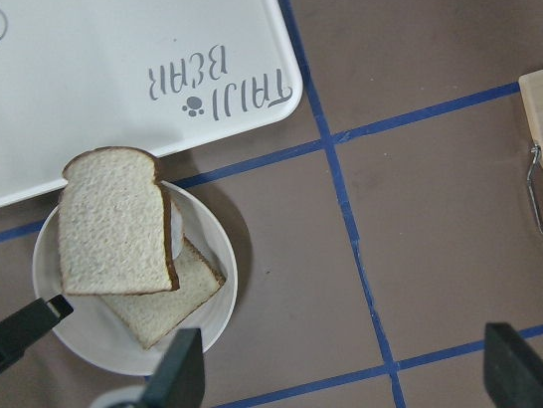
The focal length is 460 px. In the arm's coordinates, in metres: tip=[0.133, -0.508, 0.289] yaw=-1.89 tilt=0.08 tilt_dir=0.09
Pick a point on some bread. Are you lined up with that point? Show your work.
Bread: pixel (115, 206)
Going straight down, the gripper lands at: (329, 214)
Gap right in the image ≈ -0.192 m
Gap up in the image ≈ 0.019 m
Image right, in the arm's axes = (cos(yaw), sin(yaw)) = (cos(-1.89), sin(-1.89)) = (-0.314, -0.949)
Image up, in the arm's axes = (-sin(yaw), cos(yaw)) = (0.949, -0.314)
Move = gap right × image right + gap up × image up = -0.192 × (-0.314, -0.949) + 0.019 × (0.949, -0.314) = (0.078, 0.176) m
Goal = tip + move = (0.133, -0.508) + (0.078, 0.176) = (0.211, -0.332) m
Length of the move = √(0.078² + 0.176²) = 0.193 m
Lined up (within 0.02 m)? 0.193 ≥ 0.02, so no
